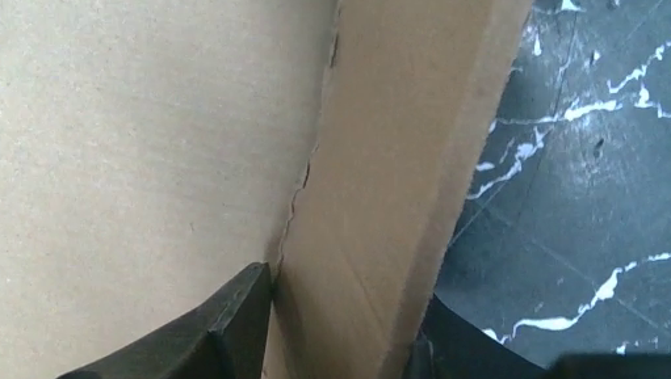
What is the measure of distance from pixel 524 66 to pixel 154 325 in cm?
12.2

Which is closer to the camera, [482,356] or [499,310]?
[482,356]

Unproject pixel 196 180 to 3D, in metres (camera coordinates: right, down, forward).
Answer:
(-0.036, -0.002, 0.149)

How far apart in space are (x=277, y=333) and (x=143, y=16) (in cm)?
8.5

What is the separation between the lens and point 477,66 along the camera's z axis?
0.076 metres

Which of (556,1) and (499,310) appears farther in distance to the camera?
(499,310)

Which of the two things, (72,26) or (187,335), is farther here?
(72,26)

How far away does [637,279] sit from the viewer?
0.468 feet

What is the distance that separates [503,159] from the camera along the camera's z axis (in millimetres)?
138

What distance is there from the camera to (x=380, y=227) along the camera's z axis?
9.8cm

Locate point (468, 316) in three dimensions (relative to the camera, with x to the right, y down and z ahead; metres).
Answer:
(0.037, 0.035, 0.155)

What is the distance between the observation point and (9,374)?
0.573 ft

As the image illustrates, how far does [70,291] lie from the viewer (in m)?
0.163

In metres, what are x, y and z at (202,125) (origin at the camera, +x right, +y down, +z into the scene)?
(-0.033, -0.016, 0.143)

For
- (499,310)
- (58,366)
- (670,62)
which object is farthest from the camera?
(58,366)

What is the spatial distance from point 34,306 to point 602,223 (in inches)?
6.21

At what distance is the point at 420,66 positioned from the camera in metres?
0.090

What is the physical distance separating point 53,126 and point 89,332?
0.061 metres

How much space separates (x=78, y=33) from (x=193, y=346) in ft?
0.293

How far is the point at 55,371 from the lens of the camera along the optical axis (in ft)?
0.568

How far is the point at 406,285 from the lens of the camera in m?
0.088

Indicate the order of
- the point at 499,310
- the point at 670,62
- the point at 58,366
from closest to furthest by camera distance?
the point at 670,62 → the point at 499,310 → the point at 58,366
